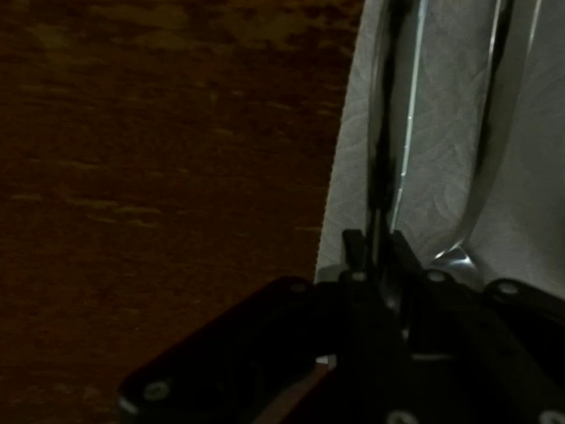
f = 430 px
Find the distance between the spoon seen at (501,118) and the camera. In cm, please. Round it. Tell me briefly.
About 17 cm.

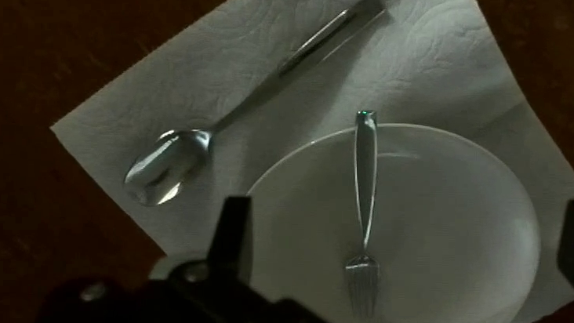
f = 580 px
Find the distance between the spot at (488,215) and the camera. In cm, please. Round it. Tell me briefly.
About 39 cm.

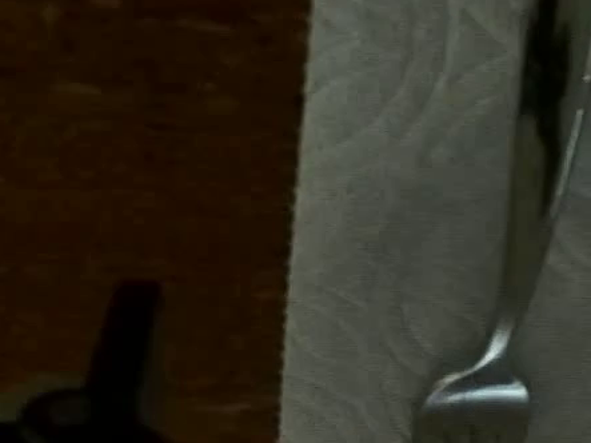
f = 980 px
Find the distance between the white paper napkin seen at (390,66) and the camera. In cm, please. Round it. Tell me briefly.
About 17 cm.

